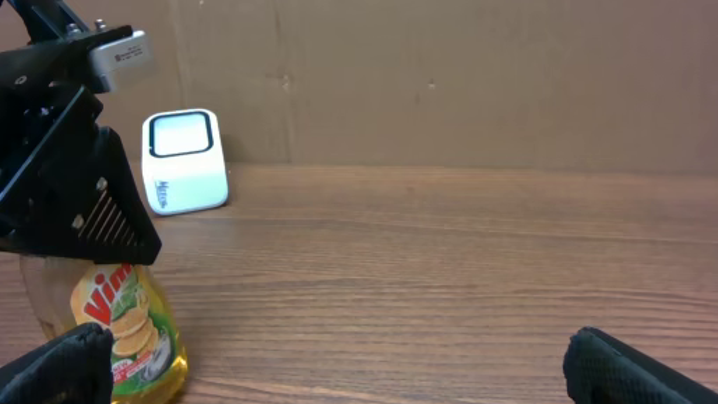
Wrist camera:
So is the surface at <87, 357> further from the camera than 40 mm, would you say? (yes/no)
Yes
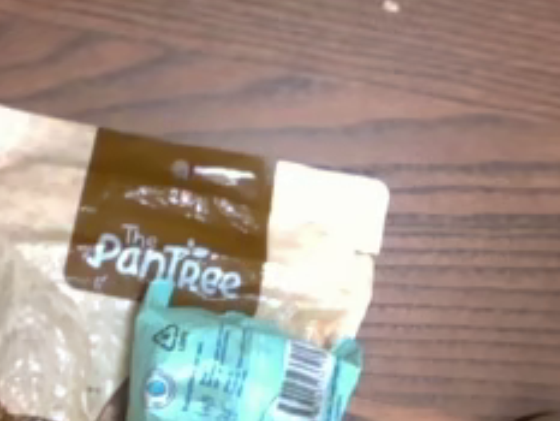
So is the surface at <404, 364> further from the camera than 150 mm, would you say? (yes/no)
Yes
